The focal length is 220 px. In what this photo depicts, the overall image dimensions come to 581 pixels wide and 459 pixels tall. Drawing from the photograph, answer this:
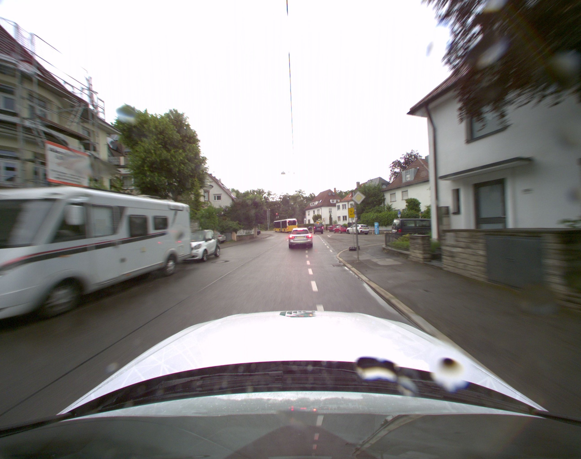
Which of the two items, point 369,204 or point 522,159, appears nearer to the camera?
point 522,159

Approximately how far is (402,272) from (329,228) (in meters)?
44.6

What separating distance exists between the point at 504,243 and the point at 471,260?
1109 mm

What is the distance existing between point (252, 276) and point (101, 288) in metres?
3.72

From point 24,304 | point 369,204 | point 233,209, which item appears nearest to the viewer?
point 24,304

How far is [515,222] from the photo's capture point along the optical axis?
696 centimetres

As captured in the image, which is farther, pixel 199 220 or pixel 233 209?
pixel 233 209

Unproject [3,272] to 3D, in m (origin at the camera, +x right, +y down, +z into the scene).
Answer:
(-4.63, 0.69, 3.45)

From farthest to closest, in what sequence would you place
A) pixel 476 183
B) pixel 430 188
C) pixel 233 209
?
pixel 233 209, pixel 430 188, pixel 476 183

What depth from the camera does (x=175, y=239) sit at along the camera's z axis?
7.90 meters

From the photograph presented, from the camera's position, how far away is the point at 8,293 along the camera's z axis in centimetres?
343

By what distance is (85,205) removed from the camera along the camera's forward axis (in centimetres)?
452

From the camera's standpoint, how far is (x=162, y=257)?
7.13m

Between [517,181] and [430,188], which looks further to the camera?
[430,188]

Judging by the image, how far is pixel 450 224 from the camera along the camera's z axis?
8896mm

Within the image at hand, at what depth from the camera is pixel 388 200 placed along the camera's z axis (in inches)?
1575

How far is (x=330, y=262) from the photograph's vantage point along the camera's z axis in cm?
1004

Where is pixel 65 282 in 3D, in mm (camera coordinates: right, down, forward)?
(-4416, 1034, 4193)

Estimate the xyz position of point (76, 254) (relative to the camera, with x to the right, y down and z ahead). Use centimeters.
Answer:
(-435, 51, 435)

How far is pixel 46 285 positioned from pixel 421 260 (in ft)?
32.3

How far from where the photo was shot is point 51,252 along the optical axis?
3884mm

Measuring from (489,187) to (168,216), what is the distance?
11.4m

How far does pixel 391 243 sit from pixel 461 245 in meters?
5.16
